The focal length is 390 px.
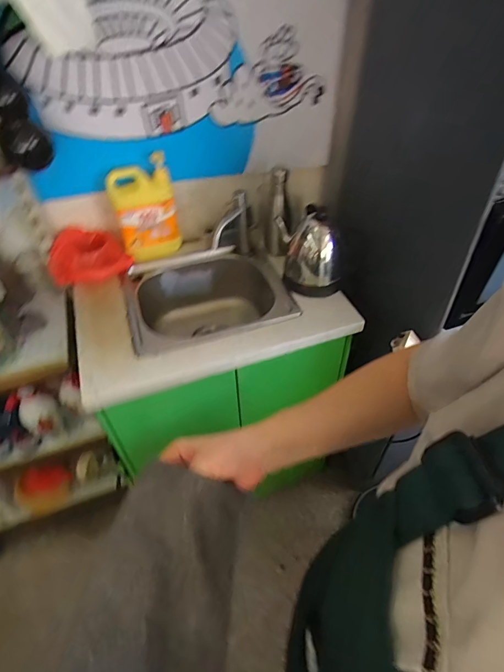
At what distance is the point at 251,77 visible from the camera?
910 millimetres

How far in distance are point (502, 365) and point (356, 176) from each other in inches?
45.96

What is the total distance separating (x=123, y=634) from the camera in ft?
0.976

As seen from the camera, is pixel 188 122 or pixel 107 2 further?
pixel 188 122

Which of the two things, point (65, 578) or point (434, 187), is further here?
point (65, 578)

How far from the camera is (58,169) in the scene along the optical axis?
3.036 feet

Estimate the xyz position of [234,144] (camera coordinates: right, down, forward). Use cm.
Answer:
(-4.5, -49.4, 100.6)

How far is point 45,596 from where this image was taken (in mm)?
1267

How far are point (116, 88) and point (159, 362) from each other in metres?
0.620

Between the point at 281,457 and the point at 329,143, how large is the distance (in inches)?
42.62

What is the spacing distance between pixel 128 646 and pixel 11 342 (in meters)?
0.753

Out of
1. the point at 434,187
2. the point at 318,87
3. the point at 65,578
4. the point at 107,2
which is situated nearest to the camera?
the point at 107,2

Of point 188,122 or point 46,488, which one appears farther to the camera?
point 46,488

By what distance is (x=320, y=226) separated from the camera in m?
0.854

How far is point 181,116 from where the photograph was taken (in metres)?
0.929

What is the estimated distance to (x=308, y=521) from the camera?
4.564ft

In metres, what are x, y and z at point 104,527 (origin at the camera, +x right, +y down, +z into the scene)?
(-0.535, 0.692, 1.413)

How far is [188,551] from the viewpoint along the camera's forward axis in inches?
13.18

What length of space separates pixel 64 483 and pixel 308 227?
43.68 inches

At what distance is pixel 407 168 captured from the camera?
3.580 ft

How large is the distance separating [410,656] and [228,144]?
1.056 meters

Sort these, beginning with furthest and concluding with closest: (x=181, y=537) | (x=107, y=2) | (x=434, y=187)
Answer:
1. (x=434, y=187)
2. (x=107, y=2)
3. (x=181, y=537)

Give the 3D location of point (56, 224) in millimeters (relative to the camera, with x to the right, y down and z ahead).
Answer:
(-517, -297, 1035)
